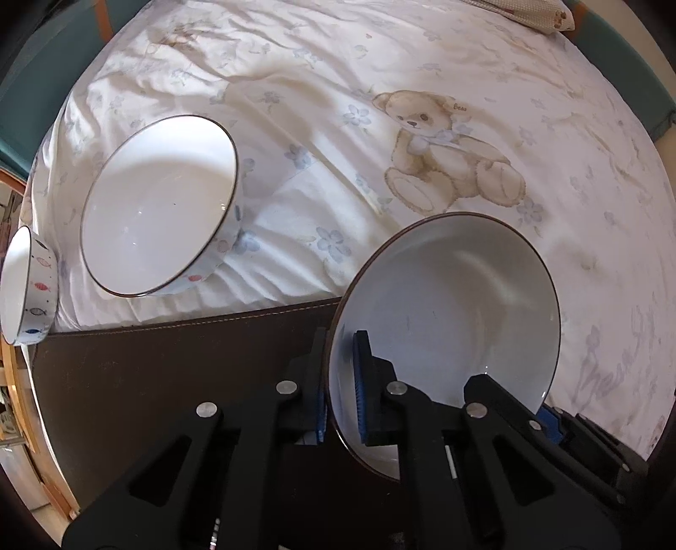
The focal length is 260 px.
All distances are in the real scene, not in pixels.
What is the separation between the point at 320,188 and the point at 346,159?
1.16 inches

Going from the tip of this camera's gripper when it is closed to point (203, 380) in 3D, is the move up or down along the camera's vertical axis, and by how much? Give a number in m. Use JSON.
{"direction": "down", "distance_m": 0.032}

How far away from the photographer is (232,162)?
0.382 ft

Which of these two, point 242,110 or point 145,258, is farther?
point 242,110

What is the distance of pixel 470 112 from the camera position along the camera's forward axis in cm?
17.5

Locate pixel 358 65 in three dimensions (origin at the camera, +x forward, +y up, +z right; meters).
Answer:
(0.188, 0.193, 0.017)

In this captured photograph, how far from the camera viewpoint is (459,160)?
0.166m

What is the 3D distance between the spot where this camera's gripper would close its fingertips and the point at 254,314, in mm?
53

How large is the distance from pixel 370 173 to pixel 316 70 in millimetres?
126

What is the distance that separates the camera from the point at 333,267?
155mm

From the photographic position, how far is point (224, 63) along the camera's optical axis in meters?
0.188

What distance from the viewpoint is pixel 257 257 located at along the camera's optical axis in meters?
0.154

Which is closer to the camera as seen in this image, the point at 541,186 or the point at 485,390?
the point at 485,390

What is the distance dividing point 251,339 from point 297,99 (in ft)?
0.611

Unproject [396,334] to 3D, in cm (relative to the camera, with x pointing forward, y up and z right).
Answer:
(12.6, -3.2, 2.9)

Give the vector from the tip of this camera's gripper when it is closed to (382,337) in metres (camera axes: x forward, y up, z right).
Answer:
(-0.006, 0.002, 0.021)

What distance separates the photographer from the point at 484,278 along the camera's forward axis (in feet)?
0.399

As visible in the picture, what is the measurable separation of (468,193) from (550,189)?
0.091m

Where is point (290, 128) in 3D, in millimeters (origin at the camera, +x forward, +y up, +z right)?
(173, 108, -38)

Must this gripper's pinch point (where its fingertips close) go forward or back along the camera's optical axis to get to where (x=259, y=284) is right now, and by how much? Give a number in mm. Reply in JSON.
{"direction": "forward", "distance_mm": 20}

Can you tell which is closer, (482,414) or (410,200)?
(482,414)

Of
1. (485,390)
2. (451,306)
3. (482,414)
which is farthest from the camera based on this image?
(451,306)

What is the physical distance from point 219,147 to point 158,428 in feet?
0.620

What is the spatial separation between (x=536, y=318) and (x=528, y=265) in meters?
0.029

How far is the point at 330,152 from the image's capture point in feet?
0.556

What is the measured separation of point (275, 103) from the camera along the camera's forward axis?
178 mm

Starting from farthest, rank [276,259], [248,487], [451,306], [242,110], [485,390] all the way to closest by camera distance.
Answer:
1. [242,110]
2. [276,259]
3. [451,306]
4. [485,390]
5. [248,487]
